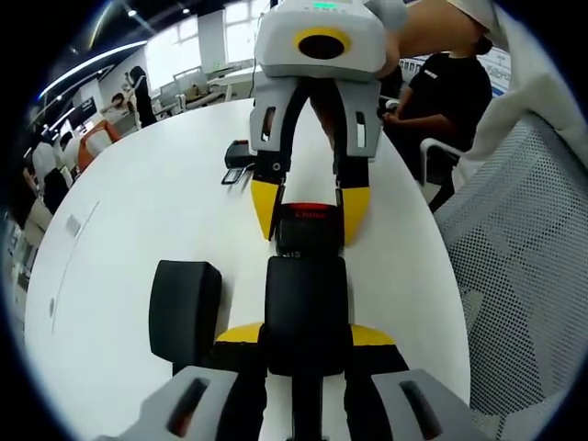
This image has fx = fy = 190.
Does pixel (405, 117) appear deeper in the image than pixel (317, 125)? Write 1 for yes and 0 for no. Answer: 1
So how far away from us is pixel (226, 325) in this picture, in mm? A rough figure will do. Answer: approximately 121 millimeters
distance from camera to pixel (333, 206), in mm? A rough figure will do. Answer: approximately 150 millimeters
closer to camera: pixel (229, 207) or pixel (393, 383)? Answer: pixel (393, 383)
